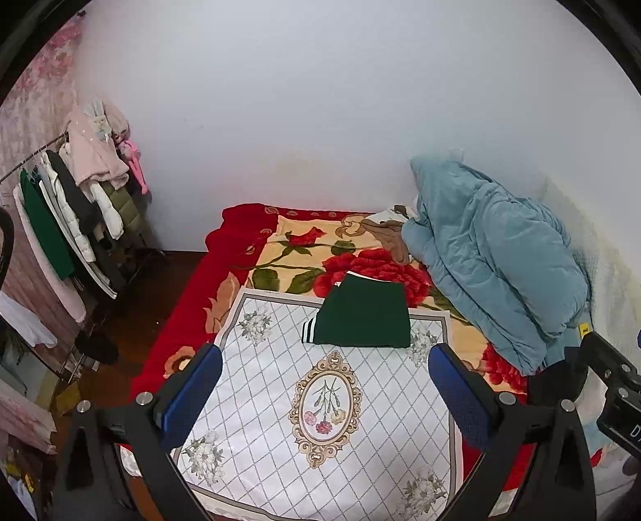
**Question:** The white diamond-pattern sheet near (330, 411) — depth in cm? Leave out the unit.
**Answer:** 64.2

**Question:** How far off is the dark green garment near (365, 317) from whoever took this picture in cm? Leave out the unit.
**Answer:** 88.0

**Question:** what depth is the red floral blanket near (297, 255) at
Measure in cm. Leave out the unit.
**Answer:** 119.1

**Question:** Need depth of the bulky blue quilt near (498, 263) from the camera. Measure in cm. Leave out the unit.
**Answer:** 76.1

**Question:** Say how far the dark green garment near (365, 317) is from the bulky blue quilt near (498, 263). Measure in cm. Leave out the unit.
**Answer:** 54.8

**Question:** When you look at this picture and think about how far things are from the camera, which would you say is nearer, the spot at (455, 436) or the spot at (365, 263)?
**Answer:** spot at (455, 436)

